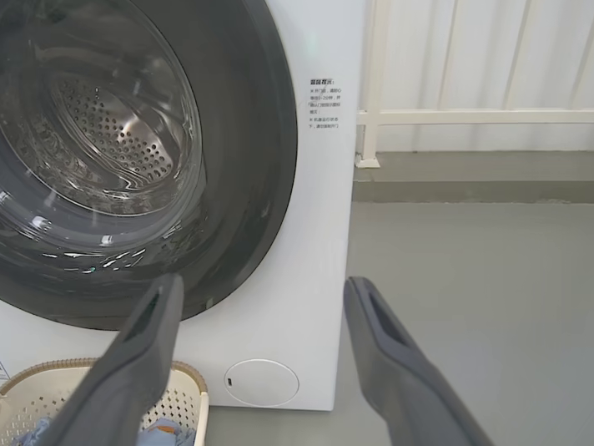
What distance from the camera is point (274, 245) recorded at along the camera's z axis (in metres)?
0.467

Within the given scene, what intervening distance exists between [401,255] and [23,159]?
0.810 metres

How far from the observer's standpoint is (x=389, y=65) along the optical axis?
121.2 centimetres

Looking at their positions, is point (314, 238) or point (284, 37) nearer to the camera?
point (284, 37)

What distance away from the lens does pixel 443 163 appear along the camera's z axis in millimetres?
1355

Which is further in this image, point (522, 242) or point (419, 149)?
point (419, 149)

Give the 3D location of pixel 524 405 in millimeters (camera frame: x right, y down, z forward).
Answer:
(340, 274, 658)

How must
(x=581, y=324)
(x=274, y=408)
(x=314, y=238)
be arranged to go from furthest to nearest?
(x=581, y=324), (x=274, y=408), (x=314, y=238)

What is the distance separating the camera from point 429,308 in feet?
2.792

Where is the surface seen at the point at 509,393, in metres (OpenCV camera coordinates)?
(0.326, 0.263, 0.676)

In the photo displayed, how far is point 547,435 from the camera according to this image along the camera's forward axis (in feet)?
2.021

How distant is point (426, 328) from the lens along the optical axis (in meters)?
0.802

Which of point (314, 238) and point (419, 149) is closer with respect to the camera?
point (314, 238)

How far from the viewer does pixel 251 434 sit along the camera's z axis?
605mm

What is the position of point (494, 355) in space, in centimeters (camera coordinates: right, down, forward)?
(33.4, 22.5, 74.6)

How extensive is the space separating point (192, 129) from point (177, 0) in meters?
0.125

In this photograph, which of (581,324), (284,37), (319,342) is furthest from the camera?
(581,324)

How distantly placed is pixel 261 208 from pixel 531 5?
1090 mm

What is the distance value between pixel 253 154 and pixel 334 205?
0.366 ft

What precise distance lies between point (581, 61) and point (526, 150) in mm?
321

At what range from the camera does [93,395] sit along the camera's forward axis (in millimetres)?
67

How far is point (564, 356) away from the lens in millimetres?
747

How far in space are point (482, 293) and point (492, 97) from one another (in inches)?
25.43
